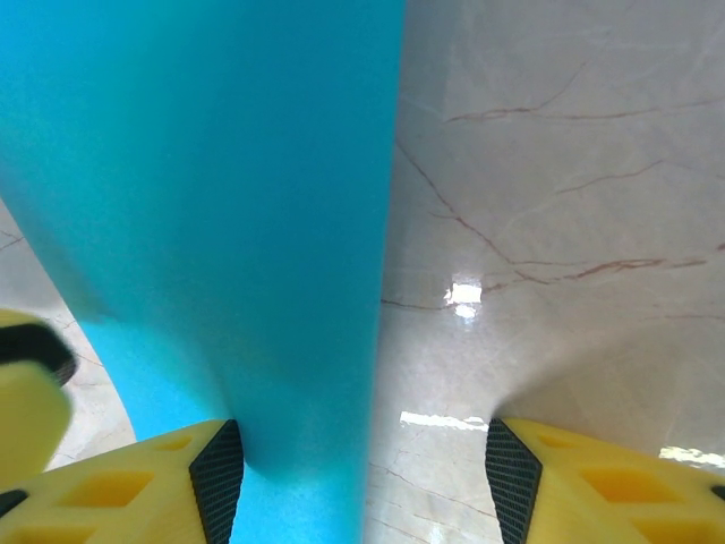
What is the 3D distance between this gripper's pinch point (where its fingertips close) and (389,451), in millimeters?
18

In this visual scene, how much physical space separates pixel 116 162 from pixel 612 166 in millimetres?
90

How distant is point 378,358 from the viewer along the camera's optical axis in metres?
0.094

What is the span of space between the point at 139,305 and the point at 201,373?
23 millimetres

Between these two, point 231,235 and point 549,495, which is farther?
point 231,235

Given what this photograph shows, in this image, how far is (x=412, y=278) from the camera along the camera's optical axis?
81 millimetres

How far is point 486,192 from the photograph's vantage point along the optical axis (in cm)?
6.9

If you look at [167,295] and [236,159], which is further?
[167,295]

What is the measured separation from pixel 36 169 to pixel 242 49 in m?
0.066

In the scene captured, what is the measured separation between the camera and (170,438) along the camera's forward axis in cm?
8.0

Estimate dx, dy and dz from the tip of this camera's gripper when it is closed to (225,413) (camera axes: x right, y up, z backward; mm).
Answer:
(-34, 0, -18)

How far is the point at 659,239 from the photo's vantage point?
2.46 inches

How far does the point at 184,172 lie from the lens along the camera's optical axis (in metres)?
0.086

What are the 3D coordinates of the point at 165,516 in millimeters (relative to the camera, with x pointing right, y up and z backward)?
(-26, -33, -61)

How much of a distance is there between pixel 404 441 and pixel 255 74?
83 mm

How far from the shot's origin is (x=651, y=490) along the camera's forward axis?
0.064 meters

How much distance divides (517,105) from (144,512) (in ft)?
0.243

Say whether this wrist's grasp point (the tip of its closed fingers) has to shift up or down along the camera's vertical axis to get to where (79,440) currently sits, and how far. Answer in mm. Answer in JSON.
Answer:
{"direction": "down", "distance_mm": 33}

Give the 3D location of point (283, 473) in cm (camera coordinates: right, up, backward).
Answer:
(-1.9, -5.1, -11.3)

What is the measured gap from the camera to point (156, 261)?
10.0 cm

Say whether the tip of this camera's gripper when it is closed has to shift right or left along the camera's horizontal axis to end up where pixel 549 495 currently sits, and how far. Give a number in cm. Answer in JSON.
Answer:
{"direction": "right", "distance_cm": 2.7}

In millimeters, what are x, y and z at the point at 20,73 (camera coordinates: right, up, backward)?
(-68, 41, -90)

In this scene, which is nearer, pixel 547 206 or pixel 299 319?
pixel 547 206

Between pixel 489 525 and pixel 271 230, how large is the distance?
8.7 centimetres

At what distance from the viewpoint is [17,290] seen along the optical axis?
0.139 meters
